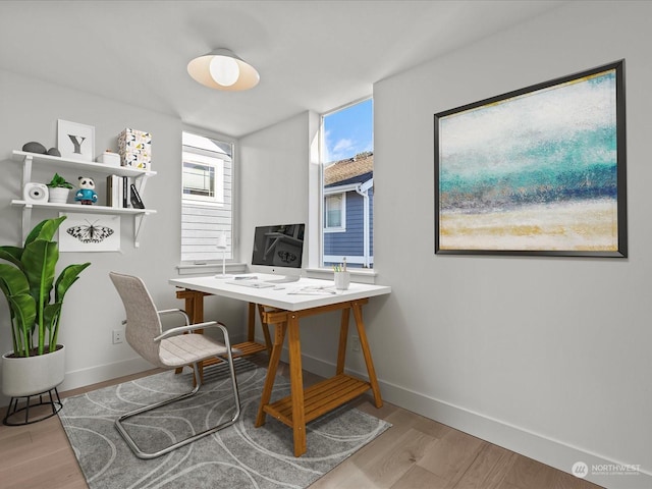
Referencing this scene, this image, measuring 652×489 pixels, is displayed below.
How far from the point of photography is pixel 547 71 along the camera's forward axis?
1.70m

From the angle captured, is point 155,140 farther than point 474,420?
Yes

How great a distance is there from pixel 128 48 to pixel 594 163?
8.53 ft

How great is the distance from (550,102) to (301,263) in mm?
1743

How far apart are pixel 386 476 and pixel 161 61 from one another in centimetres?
269

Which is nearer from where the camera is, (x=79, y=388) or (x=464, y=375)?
(x=464, y=375)

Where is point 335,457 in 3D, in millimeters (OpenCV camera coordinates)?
(49, 1081, 1709)

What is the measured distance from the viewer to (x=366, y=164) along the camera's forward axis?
2785mm

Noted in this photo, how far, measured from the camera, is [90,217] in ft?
8.56

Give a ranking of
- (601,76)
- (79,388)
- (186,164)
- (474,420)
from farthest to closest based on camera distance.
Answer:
(186,164), (79,388), (474,420), (601,76)

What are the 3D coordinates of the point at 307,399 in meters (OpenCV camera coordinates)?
(-0.11, 0.95, 2.06)

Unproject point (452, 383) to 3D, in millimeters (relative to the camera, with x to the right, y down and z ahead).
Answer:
(763, 836, 2029)

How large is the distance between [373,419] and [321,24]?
231 cm

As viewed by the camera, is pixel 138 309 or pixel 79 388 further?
pixel 79 388

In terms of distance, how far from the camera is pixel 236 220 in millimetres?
3727

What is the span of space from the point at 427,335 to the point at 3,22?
298 cm

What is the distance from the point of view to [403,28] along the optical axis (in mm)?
1843

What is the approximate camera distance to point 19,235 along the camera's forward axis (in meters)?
2.33

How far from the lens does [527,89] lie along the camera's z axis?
69.2 inches

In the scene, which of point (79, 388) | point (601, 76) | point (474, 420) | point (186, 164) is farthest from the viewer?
point (186, 164)

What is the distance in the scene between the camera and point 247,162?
143 inches

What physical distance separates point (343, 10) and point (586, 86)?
122 centimetres

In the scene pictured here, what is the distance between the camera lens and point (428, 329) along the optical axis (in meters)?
2.15
